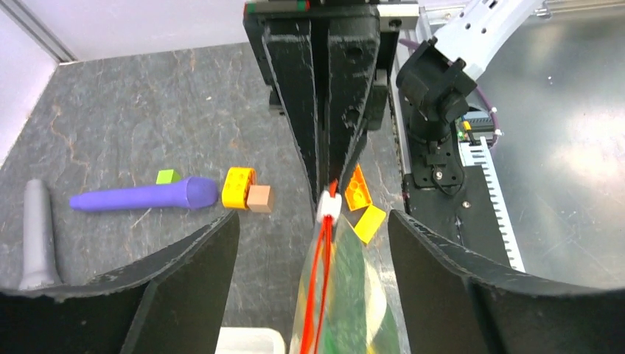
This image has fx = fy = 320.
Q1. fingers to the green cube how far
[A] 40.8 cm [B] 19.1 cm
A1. A

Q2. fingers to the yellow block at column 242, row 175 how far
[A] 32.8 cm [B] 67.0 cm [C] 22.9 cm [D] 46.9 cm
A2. A

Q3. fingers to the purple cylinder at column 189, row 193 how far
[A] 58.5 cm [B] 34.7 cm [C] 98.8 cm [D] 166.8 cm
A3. B

